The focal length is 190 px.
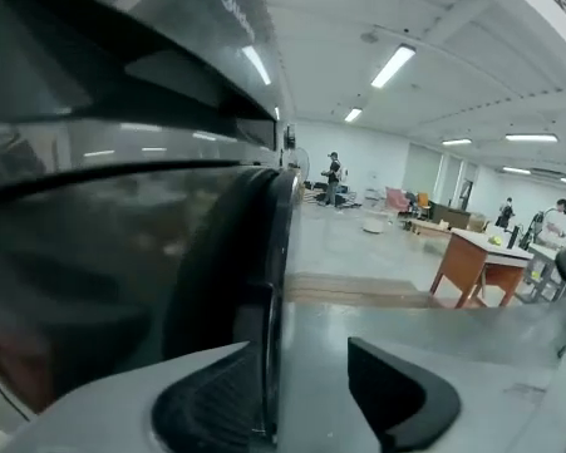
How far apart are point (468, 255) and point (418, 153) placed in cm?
595.3

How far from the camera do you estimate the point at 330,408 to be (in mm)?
440

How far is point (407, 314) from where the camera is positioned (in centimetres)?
89.2

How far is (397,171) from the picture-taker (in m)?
5.493

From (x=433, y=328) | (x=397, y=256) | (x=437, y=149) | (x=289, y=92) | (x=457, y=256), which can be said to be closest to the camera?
(x=433, y=328)

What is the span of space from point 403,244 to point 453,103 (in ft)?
9.878

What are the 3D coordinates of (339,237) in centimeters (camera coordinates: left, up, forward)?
(-94.8, -18.0, 308.2)

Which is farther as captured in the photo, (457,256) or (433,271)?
(433,271)

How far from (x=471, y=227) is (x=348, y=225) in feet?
12.442

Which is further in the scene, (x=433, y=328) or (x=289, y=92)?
(x=289, y=92)

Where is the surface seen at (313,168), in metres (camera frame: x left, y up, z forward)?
(-0.950, 1.891, 6.033)

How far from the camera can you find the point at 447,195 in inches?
207.06

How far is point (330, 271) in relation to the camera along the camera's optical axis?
1928mm

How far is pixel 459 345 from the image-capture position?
1.964ft

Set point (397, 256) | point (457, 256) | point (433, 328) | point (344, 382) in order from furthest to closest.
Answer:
point (397, 256), point (457, 256), point (433, 328), point (344, 382)

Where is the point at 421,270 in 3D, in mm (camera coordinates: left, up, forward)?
(-1698, -510, 1933)

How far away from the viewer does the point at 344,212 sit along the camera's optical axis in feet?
16.503

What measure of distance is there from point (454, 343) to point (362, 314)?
1.763 ft

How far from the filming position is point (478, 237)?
1010 millimetres

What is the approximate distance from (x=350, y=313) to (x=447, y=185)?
711.0 cm

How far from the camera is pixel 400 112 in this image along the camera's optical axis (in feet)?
12.574

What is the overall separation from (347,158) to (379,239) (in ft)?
11.662

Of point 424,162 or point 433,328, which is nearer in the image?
point 433,328
